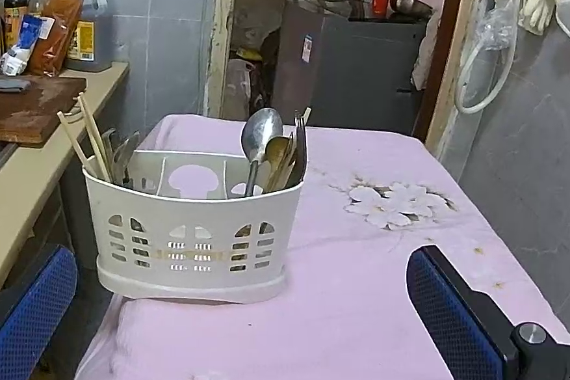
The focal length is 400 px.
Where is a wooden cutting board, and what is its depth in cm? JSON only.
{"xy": [26, 116], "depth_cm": 58.1}
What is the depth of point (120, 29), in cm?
95.1
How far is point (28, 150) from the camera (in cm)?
54.2
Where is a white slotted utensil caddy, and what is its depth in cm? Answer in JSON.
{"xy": [217, 243], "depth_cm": 32.6}
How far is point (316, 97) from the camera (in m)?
1.449
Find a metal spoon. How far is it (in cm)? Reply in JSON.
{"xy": [264, 125], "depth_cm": 37.1}
